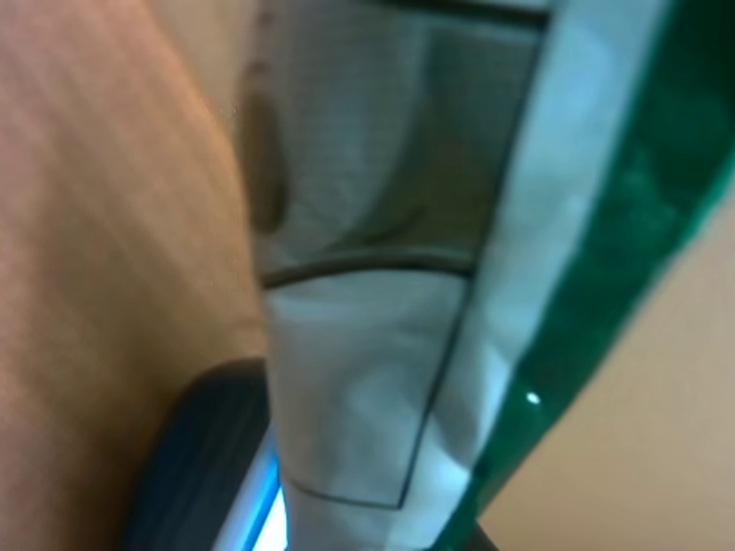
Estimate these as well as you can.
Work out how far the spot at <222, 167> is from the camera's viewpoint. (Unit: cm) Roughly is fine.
Depth: 29 cm.
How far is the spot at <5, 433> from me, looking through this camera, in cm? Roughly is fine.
It's about 18 cm away.
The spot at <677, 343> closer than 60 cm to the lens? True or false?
True.
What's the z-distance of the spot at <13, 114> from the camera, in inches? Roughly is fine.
Looks like 8 in.
